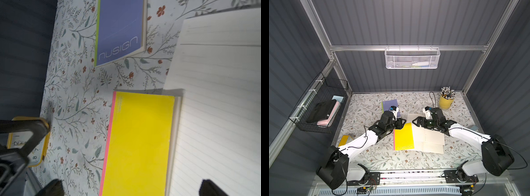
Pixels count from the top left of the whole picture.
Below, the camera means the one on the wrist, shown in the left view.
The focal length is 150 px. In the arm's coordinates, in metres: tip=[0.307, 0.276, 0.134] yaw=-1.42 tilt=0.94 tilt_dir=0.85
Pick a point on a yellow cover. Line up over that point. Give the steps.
Yellow cover: pixel (138, 147)
Going straight down, the gripper lands at: (197, 163)
Error right in the picture ≈ -0.090 m
Error up in the picture ≈ 0.013 m
Picture right, in the arm's axes = (cos(yaw), sin(yaw)) = (cos(-1.42), sin(-1.42)) = (0.150, -0.989)
Picture up, in the arm's axes = (-sin(yaw), cos(yaw)) = (0.989, 0.150)
Move = error right * picture right + error up * picture up = -0.090 * (0.150, -0.989) + 0.013 * (0.989, 0.150) = (-0.001, 0.091) m
New position = tip + move = (0.307, 0.276) + (-0.001, 0.091) = (0.306, 0.367) m
Length of the move = sqrt((-0.001)^2 + 0.091^2) = 0.091 m
Already lined up (within 0.02 m)? 0.091 >= 0.02, so no
